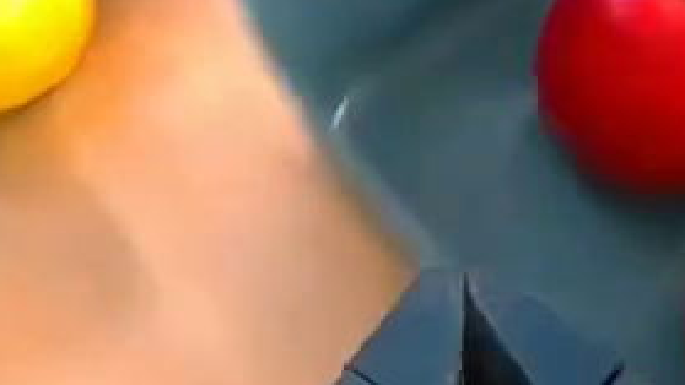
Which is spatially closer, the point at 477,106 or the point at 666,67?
the point at 666,67

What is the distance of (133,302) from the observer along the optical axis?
237 mm

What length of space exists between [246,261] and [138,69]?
8.4 cm

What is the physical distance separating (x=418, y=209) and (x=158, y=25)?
119mm

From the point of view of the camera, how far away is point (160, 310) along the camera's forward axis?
0.772 feet

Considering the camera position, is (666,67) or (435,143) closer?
(666,67)

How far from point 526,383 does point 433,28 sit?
0.211 metres

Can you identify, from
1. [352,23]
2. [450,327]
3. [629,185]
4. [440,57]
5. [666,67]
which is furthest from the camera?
[440,57]

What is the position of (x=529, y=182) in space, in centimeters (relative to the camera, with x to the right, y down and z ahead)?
(5.8, -0.3, 24.6)

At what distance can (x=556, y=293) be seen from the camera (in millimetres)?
228

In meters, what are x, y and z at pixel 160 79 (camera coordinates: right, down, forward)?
(-0.062, -0.039, 0.276)

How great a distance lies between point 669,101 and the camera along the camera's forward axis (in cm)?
19.8

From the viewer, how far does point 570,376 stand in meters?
0.072

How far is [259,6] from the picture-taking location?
0.196m

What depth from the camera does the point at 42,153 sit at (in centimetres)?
26.4

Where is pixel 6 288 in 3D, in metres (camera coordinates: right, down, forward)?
(-0.098, 0.028, 0.241)

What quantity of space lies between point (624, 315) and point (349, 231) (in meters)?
0.084

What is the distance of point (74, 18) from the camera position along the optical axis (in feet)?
0.844

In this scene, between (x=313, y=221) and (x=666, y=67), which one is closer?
(x=666, y=67)

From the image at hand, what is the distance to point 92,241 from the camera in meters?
0.247

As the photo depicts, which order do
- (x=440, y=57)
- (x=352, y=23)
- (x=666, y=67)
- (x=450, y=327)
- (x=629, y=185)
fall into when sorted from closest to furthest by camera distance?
(x=450, y=327) → (x=666, y=67) → (x=629, y=185) → (x=352, y=23) → (x=440, y=57)

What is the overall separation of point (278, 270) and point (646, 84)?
11.7cm

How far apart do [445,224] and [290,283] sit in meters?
0.049
